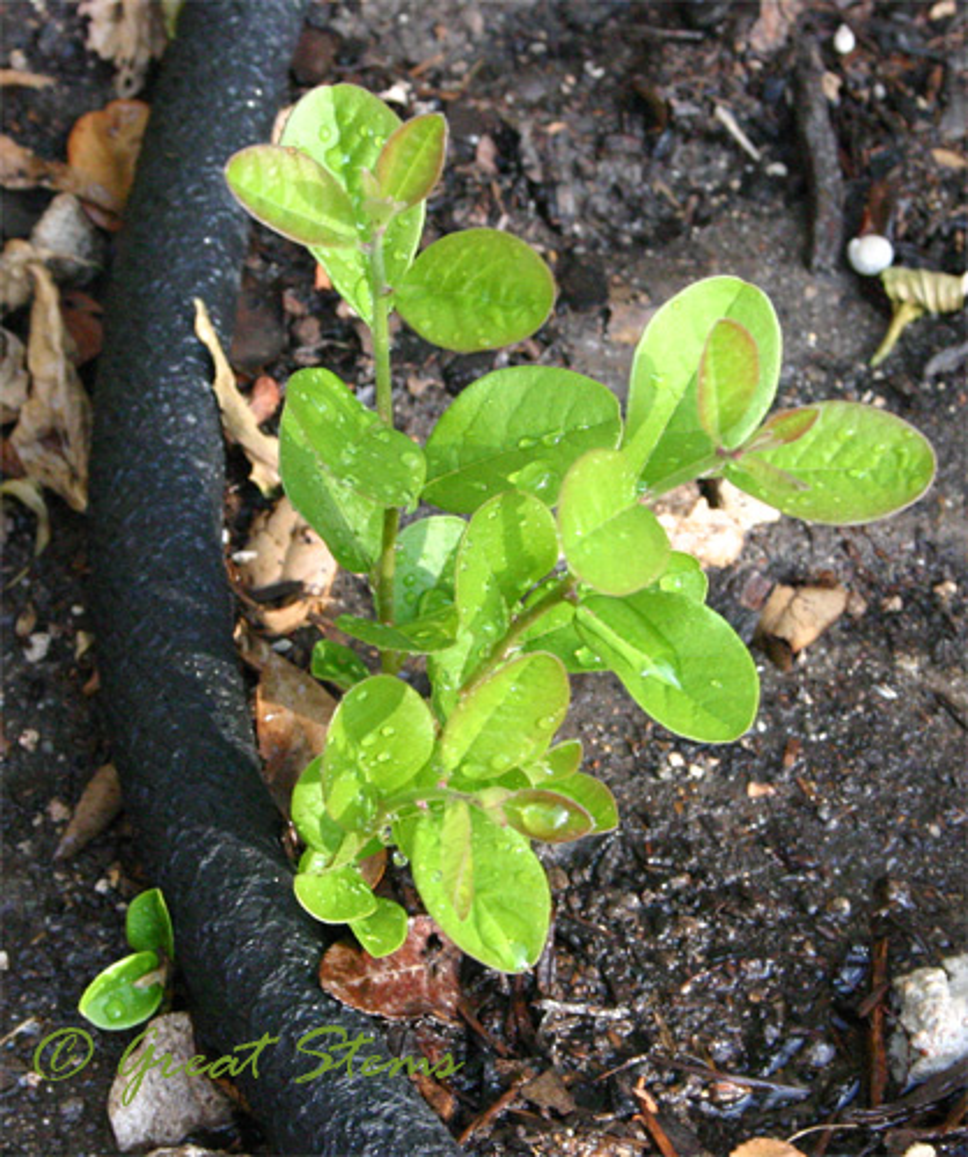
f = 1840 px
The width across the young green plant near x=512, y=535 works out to 97 millimeters.
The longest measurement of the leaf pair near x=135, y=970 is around 19 millimeters.
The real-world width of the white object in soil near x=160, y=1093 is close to 18 millimeters.
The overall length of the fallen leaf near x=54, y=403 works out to 41 millimeters.
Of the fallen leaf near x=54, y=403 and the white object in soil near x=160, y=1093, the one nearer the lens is the white object in soil.
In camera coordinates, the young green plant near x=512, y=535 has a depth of 212 millimeters.
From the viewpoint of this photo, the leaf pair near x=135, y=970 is 251 millimeters away.
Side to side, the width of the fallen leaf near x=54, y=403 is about 11 millimeters.
